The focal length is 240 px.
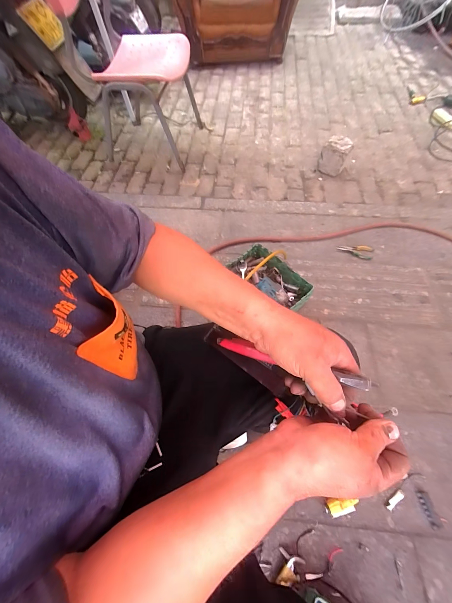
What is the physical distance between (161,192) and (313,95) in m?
1.627

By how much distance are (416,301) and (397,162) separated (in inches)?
42.09

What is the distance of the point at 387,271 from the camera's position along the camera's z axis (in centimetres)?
104.8

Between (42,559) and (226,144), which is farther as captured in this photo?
(226,144)

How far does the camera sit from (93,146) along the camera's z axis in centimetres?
158.7

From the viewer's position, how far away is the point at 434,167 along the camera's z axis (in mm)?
1457

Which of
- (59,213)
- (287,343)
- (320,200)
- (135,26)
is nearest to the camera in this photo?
(59,213)

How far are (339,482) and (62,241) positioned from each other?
1.088 feet

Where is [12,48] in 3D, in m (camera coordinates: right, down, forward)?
(-1.111, -1.320, 1.234)

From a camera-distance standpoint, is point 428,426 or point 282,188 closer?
point 428,426

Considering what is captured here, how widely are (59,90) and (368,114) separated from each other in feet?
7.023

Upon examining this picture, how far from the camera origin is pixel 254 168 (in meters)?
1.444

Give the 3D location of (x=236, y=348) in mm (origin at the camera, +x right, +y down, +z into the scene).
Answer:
(14, 64, 324)

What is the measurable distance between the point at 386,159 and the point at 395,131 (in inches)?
15.67

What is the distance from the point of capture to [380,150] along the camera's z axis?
61.42 inches

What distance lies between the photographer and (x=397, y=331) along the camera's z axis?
35.32 inches

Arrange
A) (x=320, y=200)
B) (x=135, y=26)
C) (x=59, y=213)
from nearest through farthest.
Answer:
(x=59, y=213) < (x=320, y=200) < (x=135, y=26)

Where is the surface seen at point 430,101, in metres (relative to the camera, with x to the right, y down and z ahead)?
(1.597, -1.555, 1.844)

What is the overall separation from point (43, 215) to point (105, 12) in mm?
2067

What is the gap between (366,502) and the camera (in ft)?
2.128

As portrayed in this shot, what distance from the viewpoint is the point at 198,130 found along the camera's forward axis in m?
1.664

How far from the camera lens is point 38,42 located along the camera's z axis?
4.005 feet

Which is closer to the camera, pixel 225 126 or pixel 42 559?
pixel 42 559
